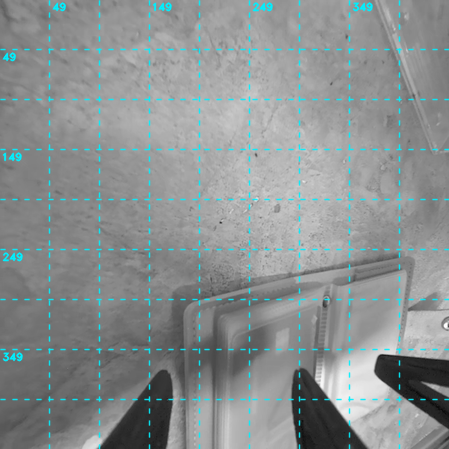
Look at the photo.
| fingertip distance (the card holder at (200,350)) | 1.8 cm |
